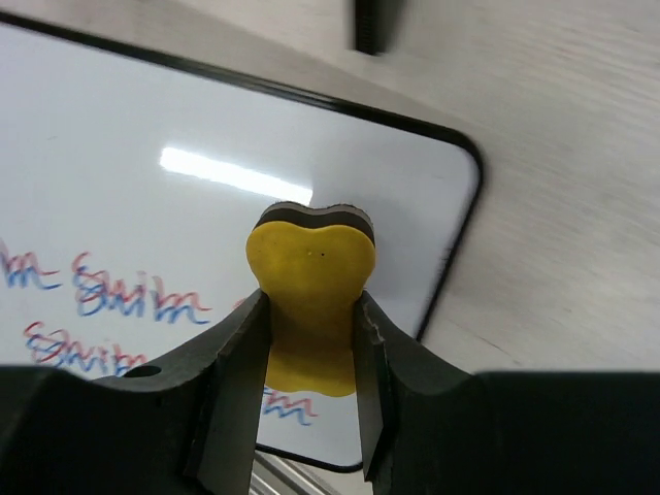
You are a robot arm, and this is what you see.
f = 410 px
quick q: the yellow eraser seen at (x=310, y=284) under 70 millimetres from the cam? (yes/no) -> No.
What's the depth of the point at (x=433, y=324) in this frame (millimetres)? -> 205 millimetres.
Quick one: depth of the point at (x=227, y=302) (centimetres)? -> 22.7 centimetres.
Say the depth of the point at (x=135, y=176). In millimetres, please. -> 203 millimetres.
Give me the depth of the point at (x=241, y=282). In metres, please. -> 0.222 metres.
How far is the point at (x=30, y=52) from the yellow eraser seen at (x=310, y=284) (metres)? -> 0.175 metres.
